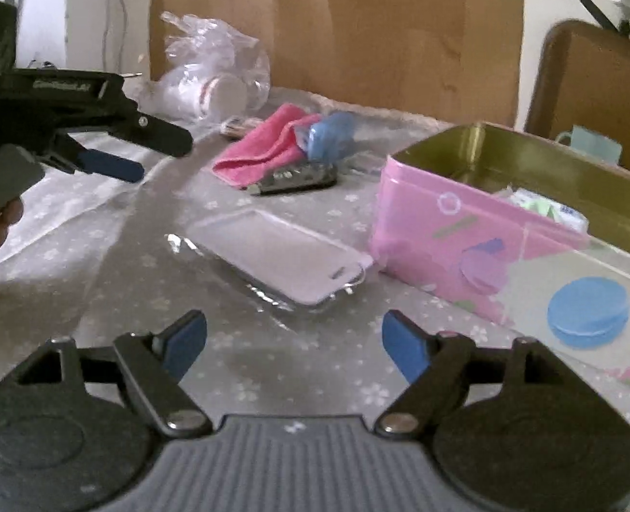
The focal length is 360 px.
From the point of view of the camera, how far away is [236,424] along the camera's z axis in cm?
5.7

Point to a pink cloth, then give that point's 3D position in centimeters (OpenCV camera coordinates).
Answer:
(264,148), at (-5.3, -11.5, 37.2)

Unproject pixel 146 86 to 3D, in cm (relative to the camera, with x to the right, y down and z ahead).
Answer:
(-29.9, -30.0, 53.9)

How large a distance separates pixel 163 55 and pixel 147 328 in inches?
28.19

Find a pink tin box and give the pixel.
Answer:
(518, 235)

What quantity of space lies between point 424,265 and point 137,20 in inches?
33.06

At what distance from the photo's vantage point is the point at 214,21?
52.6 centimetres

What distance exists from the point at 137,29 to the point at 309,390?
860mm

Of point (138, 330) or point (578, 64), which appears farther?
point (578, 64)

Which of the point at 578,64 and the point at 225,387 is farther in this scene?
the point at 578,64

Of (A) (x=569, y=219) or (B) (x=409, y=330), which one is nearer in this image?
(B) (x=409, y=330)

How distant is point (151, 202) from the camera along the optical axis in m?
0.275

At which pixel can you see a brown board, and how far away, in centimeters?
(349, 18), 45.9 centimeters

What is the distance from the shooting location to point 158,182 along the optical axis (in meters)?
0.305

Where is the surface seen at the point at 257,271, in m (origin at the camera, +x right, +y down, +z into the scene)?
(-0.034, 0.009, 0.210)

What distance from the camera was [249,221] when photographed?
10.25 inches

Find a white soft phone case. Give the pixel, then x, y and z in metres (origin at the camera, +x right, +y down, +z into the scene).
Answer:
(281, 255), at (-0.021, -0.001, 0.229)

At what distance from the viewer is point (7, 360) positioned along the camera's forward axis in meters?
0.129

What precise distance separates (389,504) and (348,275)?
6.92 inches

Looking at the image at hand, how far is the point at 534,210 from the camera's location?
27.2cm

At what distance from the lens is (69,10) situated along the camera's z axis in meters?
0.533

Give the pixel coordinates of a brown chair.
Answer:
[605, 76]
